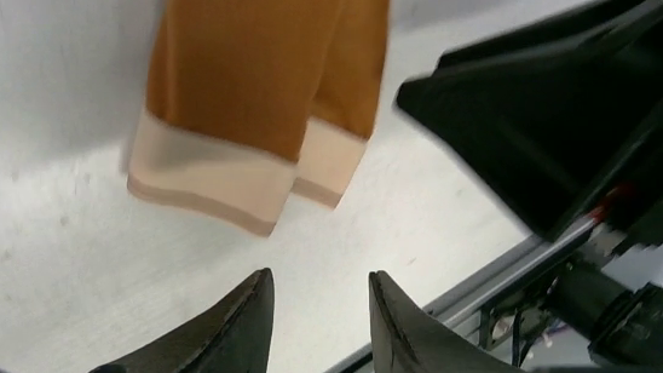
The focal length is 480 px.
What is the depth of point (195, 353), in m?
0.08
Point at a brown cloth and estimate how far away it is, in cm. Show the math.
Location: (264, 81)
Opposite edges: (155, 48), (378, 89)
Apparent size = sqrt((378 - 155)^2 + (89 - 48)^2) = 227 px
Actual size ≈ 9.3 cm
Depth = focal length * actual size / apparent size = 480 * 9.3 / 227 = 19.7 cm
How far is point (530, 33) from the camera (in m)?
0.17
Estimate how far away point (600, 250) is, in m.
0.48
